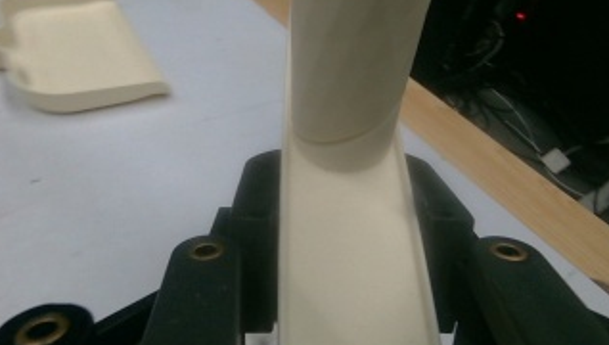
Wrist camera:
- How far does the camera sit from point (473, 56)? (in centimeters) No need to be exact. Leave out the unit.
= 169
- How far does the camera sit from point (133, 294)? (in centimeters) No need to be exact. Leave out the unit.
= 21
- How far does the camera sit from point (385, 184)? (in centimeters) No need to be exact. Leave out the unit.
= 9
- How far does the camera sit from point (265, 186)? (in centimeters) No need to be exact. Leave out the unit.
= 9
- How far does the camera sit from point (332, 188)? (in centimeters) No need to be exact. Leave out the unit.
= 9
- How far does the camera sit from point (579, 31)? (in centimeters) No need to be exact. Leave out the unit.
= 146
